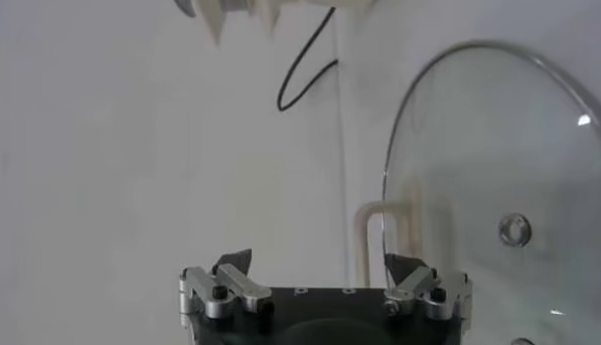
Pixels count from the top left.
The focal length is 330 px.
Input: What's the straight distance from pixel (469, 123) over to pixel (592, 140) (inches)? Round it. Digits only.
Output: 3
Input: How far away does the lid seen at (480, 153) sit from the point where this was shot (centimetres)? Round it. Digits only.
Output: 19
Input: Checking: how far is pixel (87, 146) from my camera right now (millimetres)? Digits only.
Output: 607
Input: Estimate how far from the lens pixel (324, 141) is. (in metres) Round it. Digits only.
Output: 0.63
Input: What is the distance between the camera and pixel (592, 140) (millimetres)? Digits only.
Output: 131
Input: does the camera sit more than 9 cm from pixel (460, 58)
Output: Yes.
